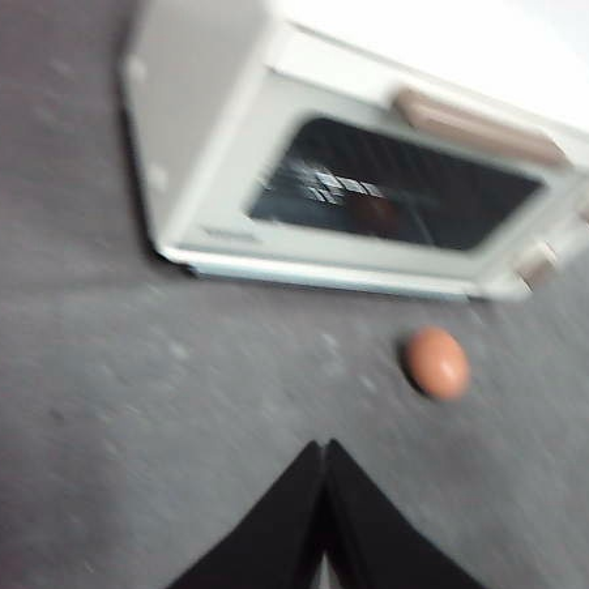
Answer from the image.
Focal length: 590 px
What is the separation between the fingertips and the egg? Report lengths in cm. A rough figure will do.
36 centimeters
